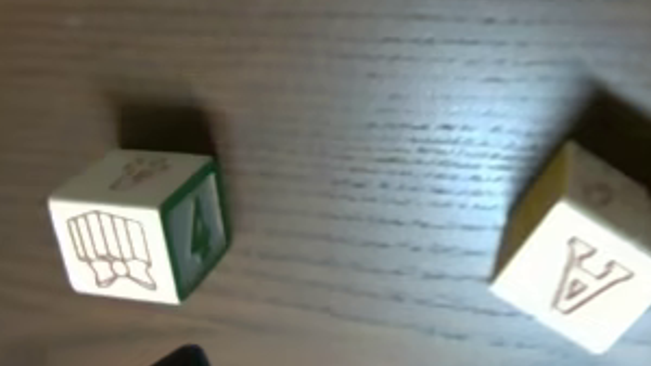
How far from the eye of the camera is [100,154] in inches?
8.34

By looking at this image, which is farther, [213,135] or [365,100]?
[213,135]

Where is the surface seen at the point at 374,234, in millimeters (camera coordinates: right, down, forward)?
(14, 14, 193)

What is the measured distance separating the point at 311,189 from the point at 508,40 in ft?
0.22

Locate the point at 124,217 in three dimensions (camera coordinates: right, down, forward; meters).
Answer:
(-0.046, 0.008, 0.178)

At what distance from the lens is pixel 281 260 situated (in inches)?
8.18

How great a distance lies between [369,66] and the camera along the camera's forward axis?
0.558ft

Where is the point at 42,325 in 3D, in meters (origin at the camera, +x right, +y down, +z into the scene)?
(-0.091, 0.047, 0.255)

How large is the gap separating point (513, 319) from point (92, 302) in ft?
0.44

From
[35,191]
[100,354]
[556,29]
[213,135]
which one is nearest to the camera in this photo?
[556,29]

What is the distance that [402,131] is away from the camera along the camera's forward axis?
17.5cm

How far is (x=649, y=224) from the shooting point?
14.5 centimetres

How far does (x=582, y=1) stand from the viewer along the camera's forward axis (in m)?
0.14

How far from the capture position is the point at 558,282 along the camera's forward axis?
14.6cm

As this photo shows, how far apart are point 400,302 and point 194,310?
0.07 m

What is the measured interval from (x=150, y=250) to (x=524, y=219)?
0.09 m

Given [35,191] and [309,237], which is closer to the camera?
[309,237]

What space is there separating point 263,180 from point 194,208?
0.02 meters

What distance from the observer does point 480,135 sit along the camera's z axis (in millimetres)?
168

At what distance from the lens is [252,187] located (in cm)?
19.9

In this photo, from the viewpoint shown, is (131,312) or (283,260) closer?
(283,260)

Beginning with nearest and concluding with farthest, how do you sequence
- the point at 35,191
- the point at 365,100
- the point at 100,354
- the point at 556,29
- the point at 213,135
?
the point at 556,29 → the point at 365,100 → the point at 213,135 → the point at 35,191 → the point at 100,354

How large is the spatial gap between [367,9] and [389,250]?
0.07 m
